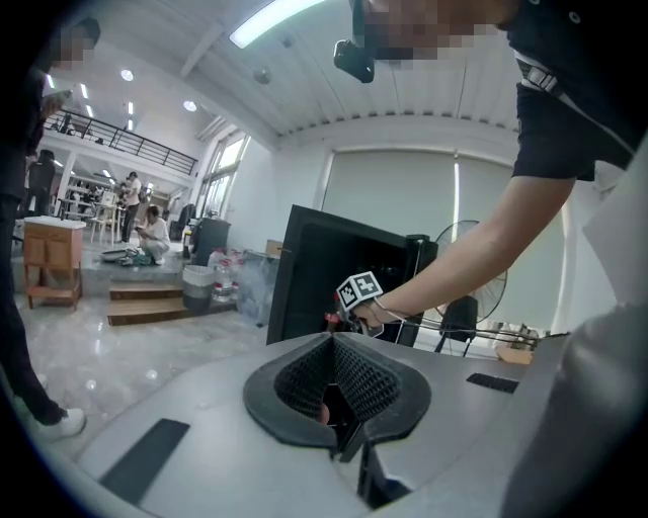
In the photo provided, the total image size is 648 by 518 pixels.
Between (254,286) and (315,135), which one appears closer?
(254,286)

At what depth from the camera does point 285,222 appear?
7.109ft

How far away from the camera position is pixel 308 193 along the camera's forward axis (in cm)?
204.0

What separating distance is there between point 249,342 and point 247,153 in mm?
3696

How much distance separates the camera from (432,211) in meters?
1.528

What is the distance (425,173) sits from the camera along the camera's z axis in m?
1.561

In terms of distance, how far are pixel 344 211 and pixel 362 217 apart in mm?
269

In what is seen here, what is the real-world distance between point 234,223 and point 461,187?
12.217ft

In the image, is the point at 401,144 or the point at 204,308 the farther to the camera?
the point at 401,144

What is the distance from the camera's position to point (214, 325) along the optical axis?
1.288 metres

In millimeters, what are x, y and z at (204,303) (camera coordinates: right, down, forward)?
(-1325, 502, 1350)

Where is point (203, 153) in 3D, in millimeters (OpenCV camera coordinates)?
(-5372, -4496, 4767)

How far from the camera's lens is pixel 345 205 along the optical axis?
6.633ft

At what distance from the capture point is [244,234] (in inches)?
101.45

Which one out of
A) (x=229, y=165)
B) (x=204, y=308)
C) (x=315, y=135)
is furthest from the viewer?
(x=229, y=165)

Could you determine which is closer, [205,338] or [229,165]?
[205,338]

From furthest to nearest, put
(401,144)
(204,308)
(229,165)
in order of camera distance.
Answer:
(229,165) > (401,144) > (204,308)

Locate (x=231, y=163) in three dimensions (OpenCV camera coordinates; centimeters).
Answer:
(-285.1, -279.1, 370.4)

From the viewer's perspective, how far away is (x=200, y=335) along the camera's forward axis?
106.3cm

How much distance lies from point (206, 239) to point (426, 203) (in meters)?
3.132

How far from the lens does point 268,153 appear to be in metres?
2.498

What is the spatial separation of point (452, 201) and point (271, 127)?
296.4cm

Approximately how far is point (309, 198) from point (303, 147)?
0.995 m
